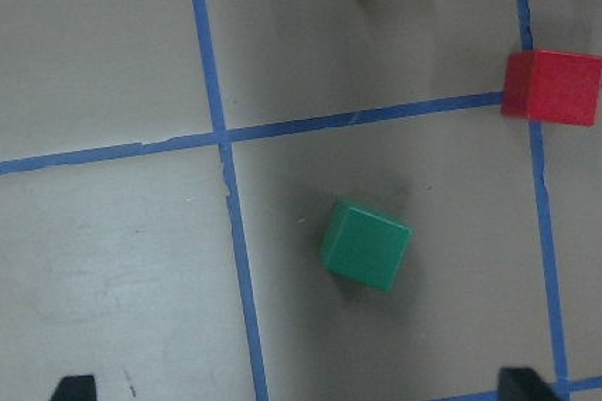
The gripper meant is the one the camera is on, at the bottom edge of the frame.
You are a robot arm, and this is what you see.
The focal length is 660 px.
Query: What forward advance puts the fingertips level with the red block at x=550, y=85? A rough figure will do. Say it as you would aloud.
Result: Three hundred four millimetres.
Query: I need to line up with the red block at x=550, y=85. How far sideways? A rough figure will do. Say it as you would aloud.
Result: One hundred ninety-nine millimetres right.
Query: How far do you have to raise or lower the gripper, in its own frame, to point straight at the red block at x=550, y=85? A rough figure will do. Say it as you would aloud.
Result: Sixty-nine millimetres up.
